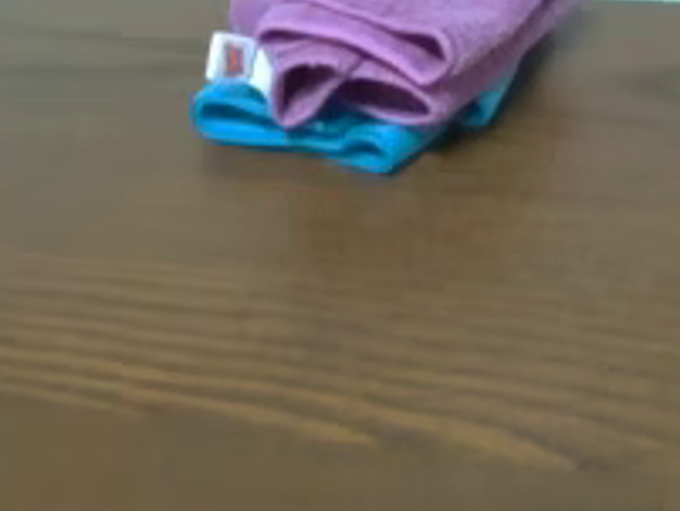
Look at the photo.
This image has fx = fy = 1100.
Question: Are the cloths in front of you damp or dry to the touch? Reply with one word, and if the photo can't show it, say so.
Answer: Unknown

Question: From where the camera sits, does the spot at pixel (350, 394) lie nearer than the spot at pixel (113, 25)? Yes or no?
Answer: yes

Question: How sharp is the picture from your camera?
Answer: The picture is rather blurry, with soft edges and little fine detail.

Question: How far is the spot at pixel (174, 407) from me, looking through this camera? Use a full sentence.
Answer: The spot at pixel (174, 407) appears at a camera distance of 0.362 meters.

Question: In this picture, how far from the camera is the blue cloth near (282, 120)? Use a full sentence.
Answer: The estimated depth of the blue cloth near (282, 120) from the camera is 0.467 meters.

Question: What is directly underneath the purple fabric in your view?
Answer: A folded blue cloth

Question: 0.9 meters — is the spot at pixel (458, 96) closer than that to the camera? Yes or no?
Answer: yes

